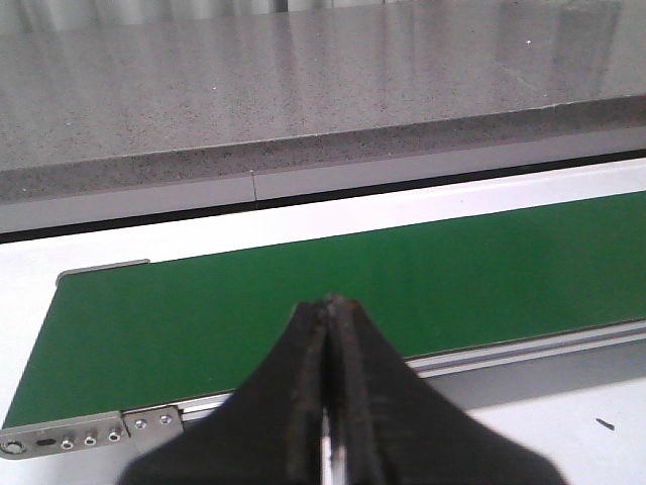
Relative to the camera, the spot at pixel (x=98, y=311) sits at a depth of 0.39 m.
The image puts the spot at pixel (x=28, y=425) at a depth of 0.31 m.
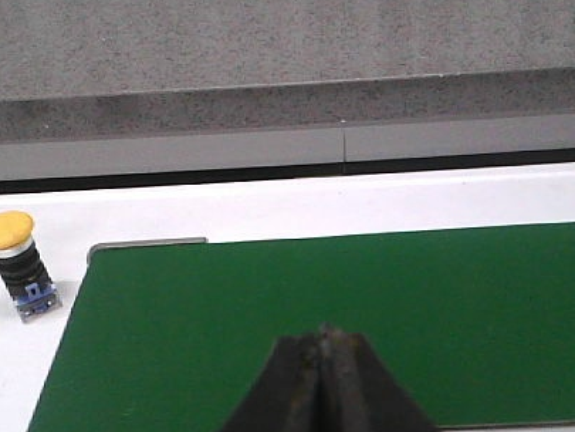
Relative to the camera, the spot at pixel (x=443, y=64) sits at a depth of 0.57 m.
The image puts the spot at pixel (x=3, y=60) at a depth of 0.65 m.
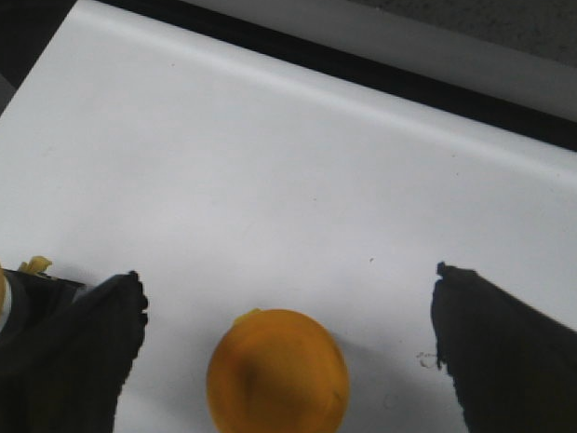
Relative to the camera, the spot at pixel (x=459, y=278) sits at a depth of 0.11 m.
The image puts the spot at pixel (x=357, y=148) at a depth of 0.22 m.
